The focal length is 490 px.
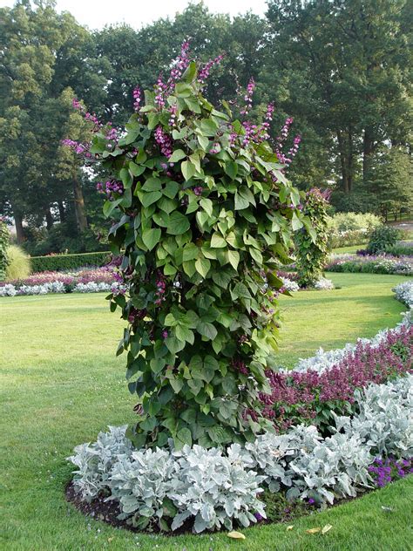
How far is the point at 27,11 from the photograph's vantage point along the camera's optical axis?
119 ft

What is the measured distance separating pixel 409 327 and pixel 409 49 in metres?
35.9

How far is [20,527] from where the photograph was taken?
262 cm

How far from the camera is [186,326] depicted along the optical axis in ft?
8.43

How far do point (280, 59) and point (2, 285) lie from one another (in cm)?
2934

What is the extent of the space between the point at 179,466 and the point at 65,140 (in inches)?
71.1

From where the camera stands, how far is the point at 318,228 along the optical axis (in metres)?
11.7

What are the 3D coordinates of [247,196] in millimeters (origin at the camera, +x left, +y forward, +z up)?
(-212, 2568, 412)

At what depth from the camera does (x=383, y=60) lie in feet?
119

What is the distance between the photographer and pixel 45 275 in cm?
1872

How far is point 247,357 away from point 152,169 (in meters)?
1.19

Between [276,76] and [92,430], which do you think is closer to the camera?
[92,430]

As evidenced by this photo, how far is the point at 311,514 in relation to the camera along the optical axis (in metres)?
2.60

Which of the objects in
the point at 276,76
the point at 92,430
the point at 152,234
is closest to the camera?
the point at 152,234

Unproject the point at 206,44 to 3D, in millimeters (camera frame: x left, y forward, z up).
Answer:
(34, 38812, 18262)

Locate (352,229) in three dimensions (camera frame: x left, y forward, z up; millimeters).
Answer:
(-7959, 26812, 2495)

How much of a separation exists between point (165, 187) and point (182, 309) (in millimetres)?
654

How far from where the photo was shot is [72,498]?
2.98 metres

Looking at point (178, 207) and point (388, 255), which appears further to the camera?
point (388, 255)

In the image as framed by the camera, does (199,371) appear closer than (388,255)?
Yes

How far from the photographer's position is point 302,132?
34.9 meters

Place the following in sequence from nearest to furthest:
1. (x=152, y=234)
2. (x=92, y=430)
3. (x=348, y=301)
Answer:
(x=152, y=234), (x=92, y=430), (x=348, y=301)

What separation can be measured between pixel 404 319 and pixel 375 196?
2827 cm
